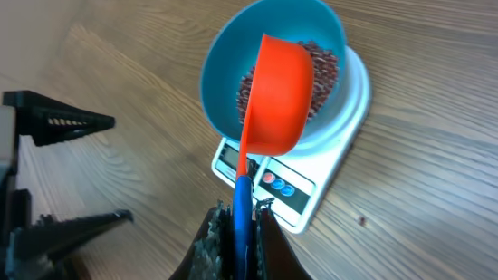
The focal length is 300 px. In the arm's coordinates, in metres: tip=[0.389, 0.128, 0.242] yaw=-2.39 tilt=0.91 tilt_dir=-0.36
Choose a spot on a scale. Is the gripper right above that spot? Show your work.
Scale: at (293, 175)
Spot straight below the gripper: (370, 225)
Offset right in the picture ≈ -0.073 m
Offset up in the picture ≈ 0.053 m
Picture right, in the arm's axes = (cos(yaw), sin(yaw)) = (cos(-2.39), sin(-2.39)) = (-0.731, -0.683)
Picture up, in the arm's axes = (-sin(yaw), cos(yaw)) = (0.683, -0.731)
Move = offset right × picture right + offset up × picture up = -0.073 × (-0.731, -0.683) + 0.053 × (0.683, -0.731) = (0.090, 0.011) m
New position = tip + move = (0.389, 0.128) + (0.090, 0.011) = (0.479, 0.139) m
Length of the move = √(0.090² + 0.011²) = 0.091 m
Lined up (within 0.02 m)? 0.091 ≥ 0.02, so no
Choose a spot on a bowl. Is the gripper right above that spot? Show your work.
Bowl: at (290, 16)
Spot straight below the gripper: (370, 225)
Offset right in the picture ≈ -0.046 m
Offset up in the picture ≈ 0.222 m
Picture right, in the arm's axes = (cos(yaw), sin(yaw)) = (cos(-2.39), sin(-2.39)) = (-0.731, -0.683)
Picture up, in the arm's axes = (-sin(yaw), cos(yaw)) = (0.683, -0.731)
Move = offset right × picture right + offset up × picture up = -0.046 × (-0.731, -0.683) + 0.222 × (0.683, -0.731) = (0.185, -0.131) m
New position = tip + move = (0.389, 0.128) + (0.185, -0.131) = (0.574, -0.003) m
Length of the move = √(0.185² + (-0.131)²) = 0.227 m
Lined up (within 0.02 m)? 0.227 ≥ 0.02, so no
